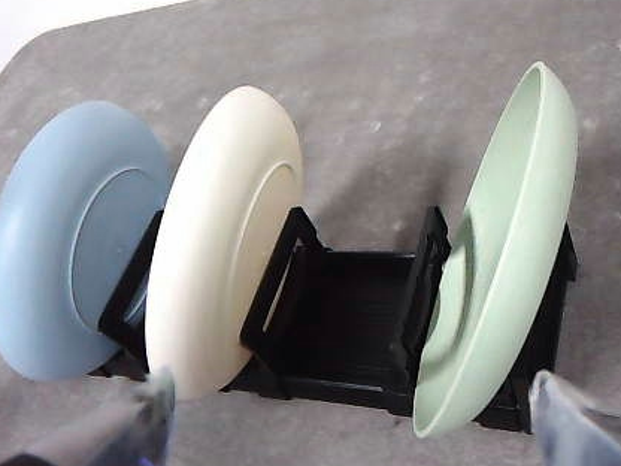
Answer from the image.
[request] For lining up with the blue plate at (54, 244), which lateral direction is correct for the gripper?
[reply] left
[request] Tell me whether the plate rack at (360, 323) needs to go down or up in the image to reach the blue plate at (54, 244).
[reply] up
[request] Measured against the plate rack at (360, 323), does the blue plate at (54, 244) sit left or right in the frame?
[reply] left
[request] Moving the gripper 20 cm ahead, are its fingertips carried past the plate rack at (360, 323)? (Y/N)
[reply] N
